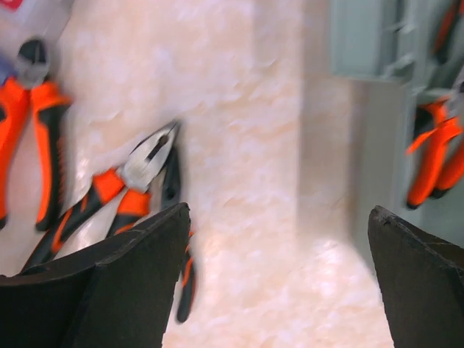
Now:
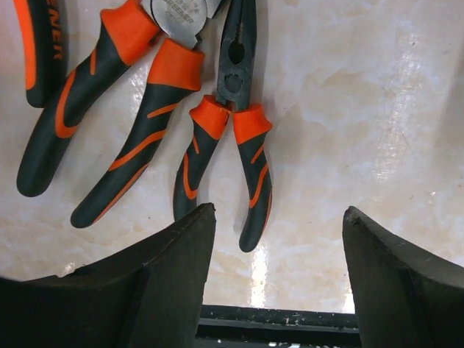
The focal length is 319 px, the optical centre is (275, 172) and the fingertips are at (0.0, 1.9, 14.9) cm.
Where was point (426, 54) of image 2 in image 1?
[279, 186]
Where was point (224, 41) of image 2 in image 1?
[163, 187]
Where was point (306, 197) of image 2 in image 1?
[221, 279]
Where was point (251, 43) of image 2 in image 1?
[178, 187]
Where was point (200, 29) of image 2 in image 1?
[149, 182]
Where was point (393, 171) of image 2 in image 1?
[274, 255]
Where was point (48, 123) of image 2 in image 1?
[47, 242]
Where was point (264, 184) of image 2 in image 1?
[191, 270]
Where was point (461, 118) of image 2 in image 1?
[306, 219]
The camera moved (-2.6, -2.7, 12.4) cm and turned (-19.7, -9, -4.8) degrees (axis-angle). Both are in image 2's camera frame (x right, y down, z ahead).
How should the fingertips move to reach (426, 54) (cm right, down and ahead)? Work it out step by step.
Same point in image 1: (279, 186)
Lens distortion: small
Corrected for the turn = (279, 186) rotated by (19.7, 9, 4.8) degrees = (335, 75)
Disparity in x = 335 - 426 = -91 px
Pixels from centre = 335 - 275 = 60 px
Depth = (focal length * move right - pixels from centre * move ahead) / disparity = (319 * (-2.6) - 60 * 12.4) / (-91) = (-829.4 - 744) / (-91) = -1573.4 / (-91) = 17.3 cm
Right of the camera = (x - centre x) * depth / focal length = (426 - 275) * 17.3 / 319 = 8.2 cm
Down from the camera = (y - centre y) * depth / focal length = (54 - 172) * 17.3 / 319 = -6.4 cm
From the fingertips = (right, down, depth) - fingertips = (8.2, -6.4, 17.3) - (0.0, 1.9, 14.9) = (8.2, -8.3, 2.4) cm
If I closed now, would that point be between the fingertips? no
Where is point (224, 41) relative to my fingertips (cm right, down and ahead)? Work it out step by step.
Same point in image 1: (163, 187)
Lens distortion: small
Corrected for the turn = (163, 187) rotated by (19.7, 9, 4.8) degrees = (217, 68)
Disparity in y = 68 - 41 = 27 px
Pixels from centre = 68 - 172 = -104 px
Depth = (focal length * move down - pixels from centre * move ahead) / disparity = (319 * (-2.7) - (-104) * 12.4) / 27 = (-861.3 - (-1289.6)) / 27 = 428.3 / 27 = 15.9 cm
Right of the camera = (x - centre x) * depth / focal length = (224 - 275) * 15.9 / 319 = -2.5 cm
Down from the camera = (y - centre y) * depth / focal length = (41 - 172) * 15.9 / 319 = -6.5 cm
From the fingertips = (right, down, depth) - fingertips = (-2.5, -6.5, 15.9) - (0.0, 1.9, 14.9) = (-2.5, -8.4, 1.0) cm
If I closed now, would that point be between the fingertips? no
